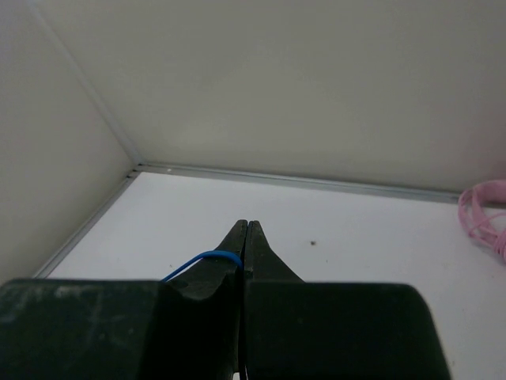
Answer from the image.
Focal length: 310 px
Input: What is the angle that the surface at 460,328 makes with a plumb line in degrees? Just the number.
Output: 90
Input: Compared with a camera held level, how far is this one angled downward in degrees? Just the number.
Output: 41
